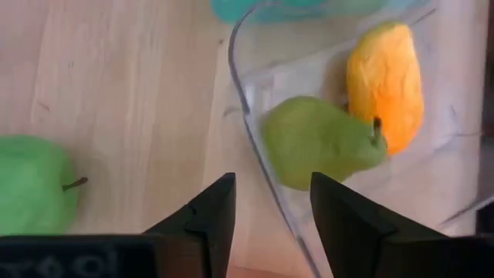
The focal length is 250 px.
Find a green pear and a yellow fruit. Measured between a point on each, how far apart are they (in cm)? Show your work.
Green pear: at (319, 140), depth ≈ 17.6 cm
Yellow fruit: at (383, 69), depth ≈ 19.4 cm
Offset in the image plane ≈ 7.8 cm
Depth offset = 19.4 − 17.6 = 1.8 cm
Distance = √(offset in the image plane² + depth offset²) = √(7.8² + 1.8²) = 8.0 cm
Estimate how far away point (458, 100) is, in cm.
26.4
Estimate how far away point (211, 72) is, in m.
0.22
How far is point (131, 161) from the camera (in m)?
0.20
